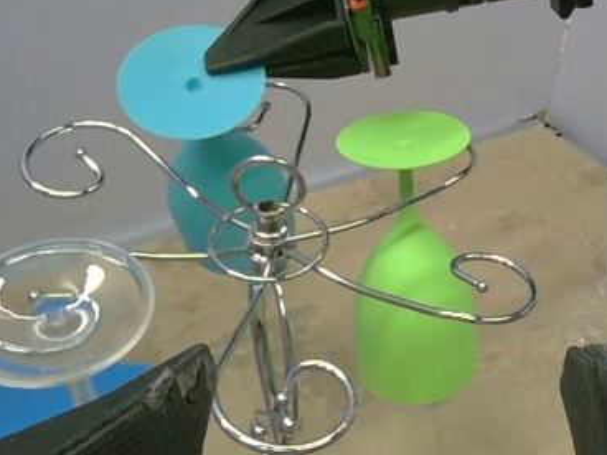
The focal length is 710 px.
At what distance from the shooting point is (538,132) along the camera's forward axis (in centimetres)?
105.3

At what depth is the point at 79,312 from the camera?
11.06 inches

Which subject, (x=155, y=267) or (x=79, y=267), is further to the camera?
(x=155, y=267)

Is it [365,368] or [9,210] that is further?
[9,210]

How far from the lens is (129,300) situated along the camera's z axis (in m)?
0.29

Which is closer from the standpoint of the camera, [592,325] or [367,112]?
[592,325]

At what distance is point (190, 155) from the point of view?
0.40 metres

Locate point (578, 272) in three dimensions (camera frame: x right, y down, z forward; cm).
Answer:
(32.5, 5.4, 80.0)

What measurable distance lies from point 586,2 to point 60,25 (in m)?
0.51

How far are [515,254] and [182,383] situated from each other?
751mm

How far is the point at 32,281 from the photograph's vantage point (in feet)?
0.95

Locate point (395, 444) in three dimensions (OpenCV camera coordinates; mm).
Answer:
(82, 193, 626)

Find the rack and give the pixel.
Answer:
(268, 333)

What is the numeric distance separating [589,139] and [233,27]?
834mm

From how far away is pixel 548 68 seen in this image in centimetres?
107.8

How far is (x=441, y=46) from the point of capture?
94.3cm

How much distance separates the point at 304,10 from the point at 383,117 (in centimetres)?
7.6

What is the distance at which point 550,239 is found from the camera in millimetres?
848
